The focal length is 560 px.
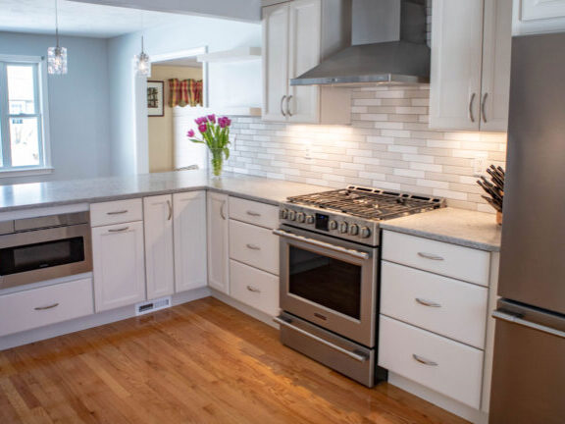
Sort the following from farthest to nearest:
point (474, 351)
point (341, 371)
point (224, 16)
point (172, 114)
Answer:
point (172, 114) → point (224, 16) → point (341, 371) → point (474, 351)

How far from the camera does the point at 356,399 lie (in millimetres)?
2964

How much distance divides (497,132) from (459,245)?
2.02 ft

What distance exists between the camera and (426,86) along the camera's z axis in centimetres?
337

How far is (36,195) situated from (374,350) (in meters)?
2.39

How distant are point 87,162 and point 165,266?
13.2 ft

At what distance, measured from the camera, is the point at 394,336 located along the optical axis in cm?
297

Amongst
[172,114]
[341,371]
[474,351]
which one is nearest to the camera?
[474,351]

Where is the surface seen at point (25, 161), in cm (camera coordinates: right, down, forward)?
(-334, -66, 735)

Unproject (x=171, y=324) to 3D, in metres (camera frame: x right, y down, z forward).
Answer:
(-0.79, 0.80, 3.99)

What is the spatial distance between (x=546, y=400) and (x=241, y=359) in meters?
1.78

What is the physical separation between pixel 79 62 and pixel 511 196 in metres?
6.49

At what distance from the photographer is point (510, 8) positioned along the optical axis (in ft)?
8.57

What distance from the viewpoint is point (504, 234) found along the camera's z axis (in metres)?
2.31

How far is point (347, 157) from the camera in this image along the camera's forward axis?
13.0 feet

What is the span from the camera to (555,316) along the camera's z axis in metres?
2.19

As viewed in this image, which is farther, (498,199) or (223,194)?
(223,194)

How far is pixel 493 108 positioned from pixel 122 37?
5.63m

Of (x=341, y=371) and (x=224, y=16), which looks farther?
(x=224, y=16)

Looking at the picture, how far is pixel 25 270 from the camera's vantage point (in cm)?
353

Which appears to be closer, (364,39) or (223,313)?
(364,39)

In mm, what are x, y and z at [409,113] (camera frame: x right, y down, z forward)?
(792, -615, 3502)

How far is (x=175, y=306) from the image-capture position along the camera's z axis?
4.33 metres
